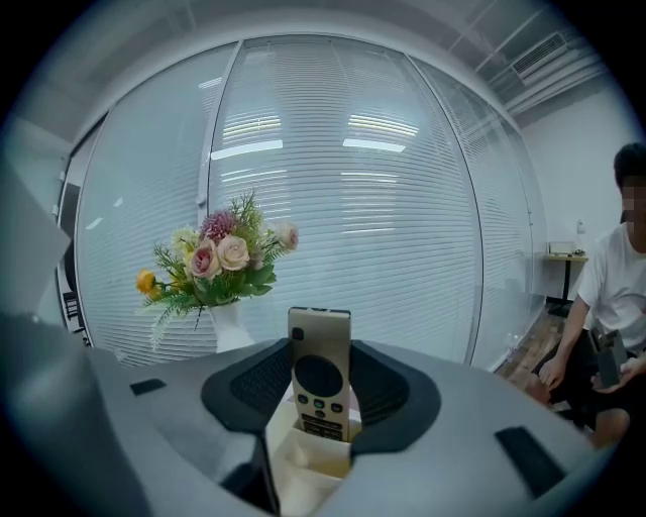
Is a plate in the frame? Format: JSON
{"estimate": false}
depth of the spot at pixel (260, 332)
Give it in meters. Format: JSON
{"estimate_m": 0.411}
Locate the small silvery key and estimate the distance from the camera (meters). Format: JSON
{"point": null, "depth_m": null}
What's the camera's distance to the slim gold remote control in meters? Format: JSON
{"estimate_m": 0.091}
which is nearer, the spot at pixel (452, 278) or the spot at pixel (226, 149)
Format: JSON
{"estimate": "spot at pixel (226, 149)"}
